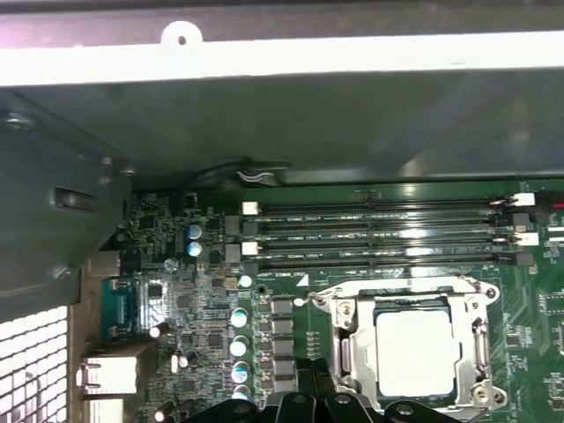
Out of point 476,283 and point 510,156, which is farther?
point 476,283

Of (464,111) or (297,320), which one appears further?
(297,320)

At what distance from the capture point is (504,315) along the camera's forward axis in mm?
190

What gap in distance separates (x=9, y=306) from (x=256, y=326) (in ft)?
0.361

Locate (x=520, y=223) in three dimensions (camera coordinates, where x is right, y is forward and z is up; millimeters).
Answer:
(121, 175, -4)

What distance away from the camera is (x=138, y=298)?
189 mm

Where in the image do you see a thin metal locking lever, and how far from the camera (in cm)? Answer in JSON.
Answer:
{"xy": [397, 285], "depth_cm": 18.9}

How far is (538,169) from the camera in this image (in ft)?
0.593

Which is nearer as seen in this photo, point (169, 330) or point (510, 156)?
point (510, 156)

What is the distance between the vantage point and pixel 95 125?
0.310ft

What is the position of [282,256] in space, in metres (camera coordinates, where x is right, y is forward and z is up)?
(0.000, 0.191, -0.022)

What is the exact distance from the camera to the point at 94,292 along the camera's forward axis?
6.79 inches

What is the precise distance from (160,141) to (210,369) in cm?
13.0

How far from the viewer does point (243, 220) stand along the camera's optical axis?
19.0 centimetres

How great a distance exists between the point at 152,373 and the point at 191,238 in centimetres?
7.2

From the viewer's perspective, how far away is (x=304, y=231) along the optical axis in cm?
19.2

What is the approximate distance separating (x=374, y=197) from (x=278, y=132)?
9.8cm

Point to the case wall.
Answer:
[291, 114]

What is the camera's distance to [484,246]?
19.0 cm
